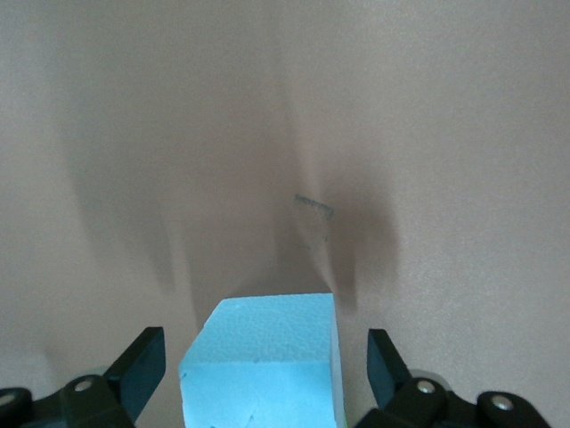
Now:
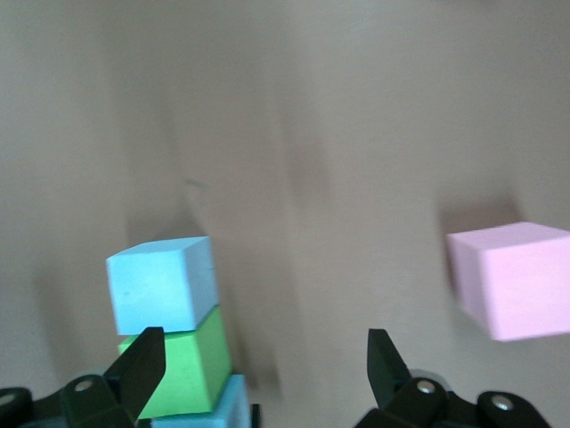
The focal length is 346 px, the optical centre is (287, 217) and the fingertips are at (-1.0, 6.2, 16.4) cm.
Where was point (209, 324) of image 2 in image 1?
out of view
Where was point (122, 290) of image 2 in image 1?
[203, 423]
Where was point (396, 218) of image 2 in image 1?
out of view
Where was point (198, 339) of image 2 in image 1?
out of view
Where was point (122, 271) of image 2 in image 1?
[203, 391]
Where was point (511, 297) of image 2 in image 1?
out of view
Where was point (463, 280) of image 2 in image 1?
out of view
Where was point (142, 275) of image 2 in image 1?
[242, 401]
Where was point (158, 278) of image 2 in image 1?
[274, 408]
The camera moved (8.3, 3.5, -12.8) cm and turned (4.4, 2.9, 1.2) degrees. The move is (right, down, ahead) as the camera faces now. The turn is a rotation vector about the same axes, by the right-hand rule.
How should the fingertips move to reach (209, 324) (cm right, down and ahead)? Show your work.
Match in image 1: out of view, so can't triangulate
Depth ~ 28.0 cm
Right of the camera = (x - centre x) * depth / focal length = (209 - 287) * 28.0 / 346 = -6.3 cm
Down from the camera = (y - centre y) * depth / focal length = (324 - 217) * 28.0 / 346 = 8.7 cm
From the fingertips = (right, down, depth) - fingertips = (-6.3, 8.7, 28.0) - (-1.0, 6.2, 16.4) = (-5.3, 2.5, 11.6) cm
Is that point where the fingertips would close? no
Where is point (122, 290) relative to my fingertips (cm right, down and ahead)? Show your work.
Match in image 1: (203, 423)
Lens distortion: small
Without the rotation = (203, 423) rotated by (-4.4, -2.9, -1.2) degrees = (184, 466)
Parallax in y = 466 - 290 = 176 px
Pixels from centre = 466 - 217 = 249 px
Depth = (focal length * move down - pixels from centre * move ahead) / parallax = (346 * 3.5 - 249 * (-12.8)) / 176 = (1211 - (-3187.2)) / 176 = 4398.2 / 176 = 25.0 cm
Right of the camera = (x - centre x) * depth / focal length = (122 - 287) * 25.0 / 346 = -11.9 cm
Down from the camera = (y - centre y) * depth / focal length = (290 - 217) * 25.0 / 346 = 5.3 cm
From the fingertips = (right, down, depth) - fingertips = (-11.9, 5.3, 25.0) - (-1.0, 6.2, 16.4) = (-10.9, -0.9, 8.6) cm
Is that point where the fingertips would close? no
